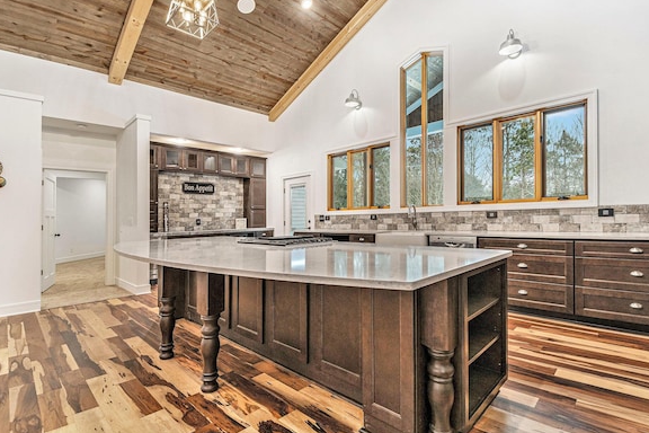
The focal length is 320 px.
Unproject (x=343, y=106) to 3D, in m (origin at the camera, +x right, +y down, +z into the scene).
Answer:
(0.33, -1.95, 5.66)

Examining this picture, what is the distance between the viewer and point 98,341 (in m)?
2.79

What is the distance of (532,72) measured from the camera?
11.6ft

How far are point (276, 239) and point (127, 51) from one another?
3.82 m

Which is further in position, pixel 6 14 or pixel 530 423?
pixel 6 14

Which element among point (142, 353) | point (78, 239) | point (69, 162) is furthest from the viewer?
point (78, 239)

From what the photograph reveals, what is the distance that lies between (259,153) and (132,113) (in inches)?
97.9

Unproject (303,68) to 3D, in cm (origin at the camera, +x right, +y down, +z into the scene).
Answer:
(-39, -282, 607)

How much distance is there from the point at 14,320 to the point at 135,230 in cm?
160

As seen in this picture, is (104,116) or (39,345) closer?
(39,345)

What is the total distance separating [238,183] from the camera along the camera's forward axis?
273 inches

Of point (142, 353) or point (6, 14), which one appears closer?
point (142, 353)

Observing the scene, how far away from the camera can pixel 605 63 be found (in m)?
3.09

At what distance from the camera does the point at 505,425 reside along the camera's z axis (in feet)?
5.06

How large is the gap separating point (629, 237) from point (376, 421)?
108 inches

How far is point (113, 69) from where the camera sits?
4625mm

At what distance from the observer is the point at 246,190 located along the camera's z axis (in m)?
7.00

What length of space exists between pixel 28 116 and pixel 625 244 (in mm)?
6192

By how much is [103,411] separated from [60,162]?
464 cm

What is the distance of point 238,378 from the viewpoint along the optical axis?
2.06 m

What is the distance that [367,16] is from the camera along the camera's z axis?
519cm

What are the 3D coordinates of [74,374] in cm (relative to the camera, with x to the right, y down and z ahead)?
(-164, 104, 217)

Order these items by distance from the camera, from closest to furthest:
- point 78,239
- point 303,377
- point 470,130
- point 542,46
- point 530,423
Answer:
point 530,423
point 303,377
point 542,46
point 470,130
point 78,239
